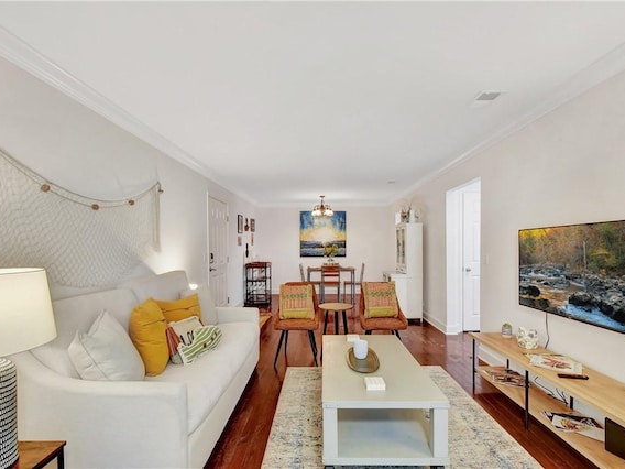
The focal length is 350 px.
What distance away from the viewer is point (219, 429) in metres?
2.25

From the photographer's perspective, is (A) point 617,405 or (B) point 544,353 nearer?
(A) point 617,405

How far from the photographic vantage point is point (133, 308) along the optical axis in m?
2.43

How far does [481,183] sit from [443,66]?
204cm

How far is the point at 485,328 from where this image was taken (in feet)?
12.1

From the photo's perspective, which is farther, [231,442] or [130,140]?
[130,140]

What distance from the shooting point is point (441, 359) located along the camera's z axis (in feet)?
12.9

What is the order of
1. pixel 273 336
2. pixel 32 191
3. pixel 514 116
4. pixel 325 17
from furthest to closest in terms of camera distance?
pixel 273 336, pixel 514 116, pixel 32 191, pixel 325 17

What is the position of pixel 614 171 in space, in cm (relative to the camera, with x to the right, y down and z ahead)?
(180, -38, 211)

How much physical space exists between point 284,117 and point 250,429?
7.85 feet

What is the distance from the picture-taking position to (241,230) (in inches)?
283

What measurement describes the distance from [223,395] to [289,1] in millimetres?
2300

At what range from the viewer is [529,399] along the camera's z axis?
2.62 meters

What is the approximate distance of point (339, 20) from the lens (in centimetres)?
161

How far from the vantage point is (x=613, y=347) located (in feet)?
6.96

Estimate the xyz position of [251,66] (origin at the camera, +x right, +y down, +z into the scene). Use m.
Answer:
(-0.36, -0.98, 2.03)

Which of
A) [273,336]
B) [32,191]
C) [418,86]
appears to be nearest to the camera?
[32,191]

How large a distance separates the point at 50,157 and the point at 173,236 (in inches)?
70.6

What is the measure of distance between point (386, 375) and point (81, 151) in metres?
2.56

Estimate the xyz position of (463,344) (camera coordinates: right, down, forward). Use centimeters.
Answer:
(192, 139, 447)

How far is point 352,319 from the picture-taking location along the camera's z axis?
19.8 ft

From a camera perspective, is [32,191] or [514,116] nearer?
[32,191]

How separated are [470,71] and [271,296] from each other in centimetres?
670
